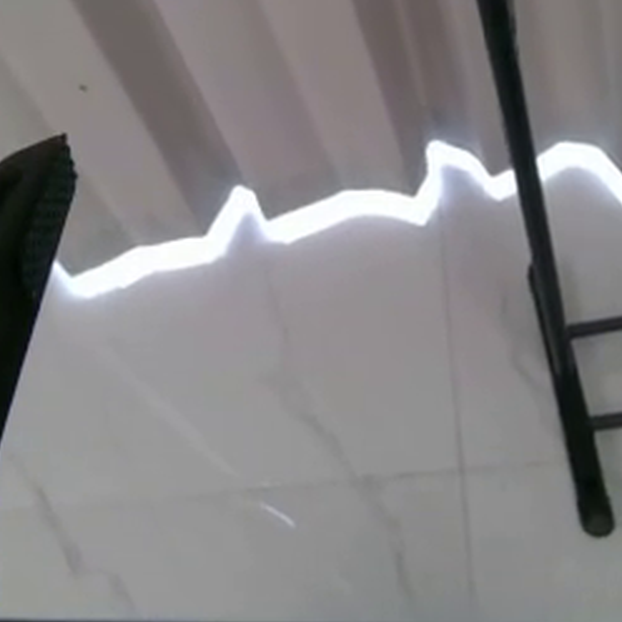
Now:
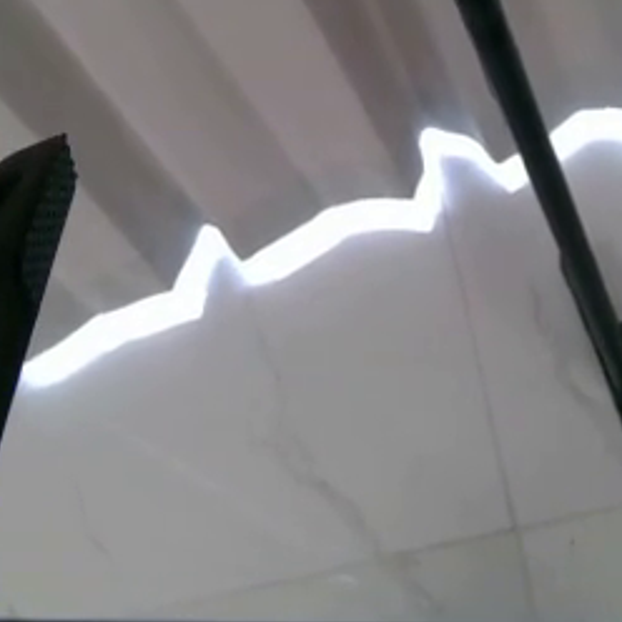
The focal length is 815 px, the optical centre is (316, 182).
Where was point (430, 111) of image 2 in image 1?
[439, 125]
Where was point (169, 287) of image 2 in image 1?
[203, 233]
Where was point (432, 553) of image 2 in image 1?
[393, 476]
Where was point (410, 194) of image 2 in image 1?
[413, 191]
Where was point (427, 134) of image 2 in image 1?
[434, 144]
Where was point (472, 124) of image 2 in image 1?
[475, 138]
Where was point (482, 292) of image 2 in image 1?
[462, 281]
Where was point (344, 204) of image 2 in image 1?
[359, 190]
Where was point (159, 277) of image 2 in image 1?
[196, 223]
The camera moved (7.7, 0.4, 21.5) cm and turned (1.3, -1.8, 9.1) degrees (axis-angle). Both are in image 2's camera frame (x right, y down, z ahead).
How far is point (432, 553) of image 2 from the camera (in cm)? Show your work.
Same point in image 1: (393, 476)
Lens distortion: small
Without the rotation = (393, 476) rotated by (-1.3, 1.8, -9.1) degrees = (467, 480)
Disparity in y = 480 - 553 = -73 px
Pixels from centre = 480 - 182 = 298 px
Depth = (focal length × move down - pixels from centre × move ahead) / disparity = (815 × 0.4 - 298 × 21.5) / (-73) = (326 - 6407) / (-73) = -6081 / (-73) = 83.3 cm
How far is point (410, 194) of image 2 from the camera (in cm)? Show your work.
Same point in image 1: (413, 191)
Lens distortion: small
Without the rotation = (413, 191) rotated by (-1.3, 1.8, -9.1) degrees = (441, 192)
Disparity in x = 441 - 410 = 31 px
Pixels from centre = 441 - 316 = 125 px
Depth = (focal length × move right - pixels from centre × move ahead) / disparity = (815 × 7.7 - 125 × 21.5) / 31 = (6275.5 - 2687.5) / 31 = 3588 / 31 = 115.7 cm
